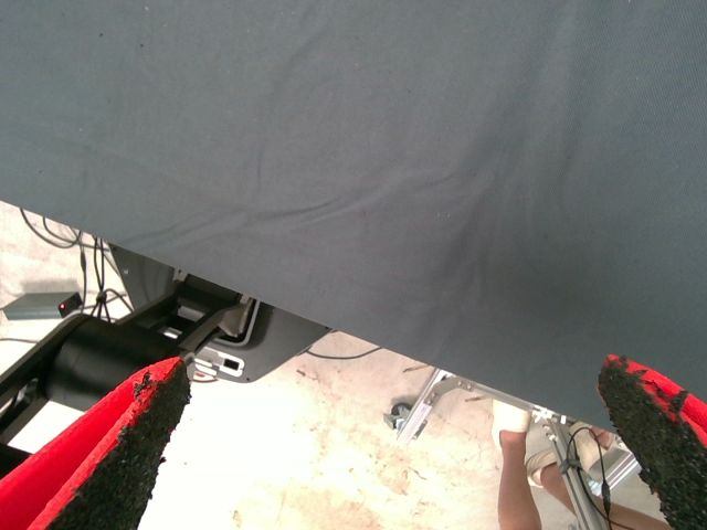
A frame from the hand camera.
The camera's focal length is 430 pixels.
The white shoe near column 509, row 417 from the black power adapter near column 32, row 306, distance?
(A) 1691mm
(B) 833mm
A
